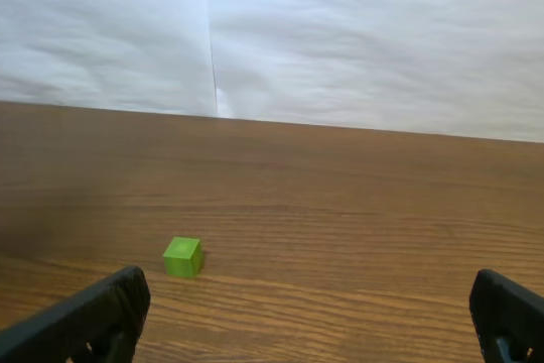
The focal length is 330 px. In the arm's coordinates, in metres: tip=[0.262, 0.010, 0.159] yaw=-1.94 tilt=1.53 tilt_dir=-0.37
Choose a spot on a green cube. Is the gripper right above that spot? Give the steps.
Green cube: pixel (183, 256)
Spot straight below the gripper: below the picture
Error right in the picture: about -0.112 m
Error up in the picture: about 0.154 m
Picture right, in the arm's axes = (cos(yaw), sin(yaw)) = (cos(-1.94), sin(-1.94)) = (-0.361, -0.933)
Picture up, in the arm's axes = (-sin(yaw), cos(yaw)) = (0.933, -0.361)
Move = error right * picture right + error up * picture up = -0.112 * (-0.361, -0.933) + 0.154 * (0.933, -0.361) = (0.184, 0.049) m
New position = tip + move = (0.262, 0.010) + (0.184, 0.049) = (0.446, 0.059) m
Length of the move = sqrt(0.184^2 + 0.049^2) = 0.190 m
Lined up (within 0.02 m)? 0.190 >= 0.02, so no
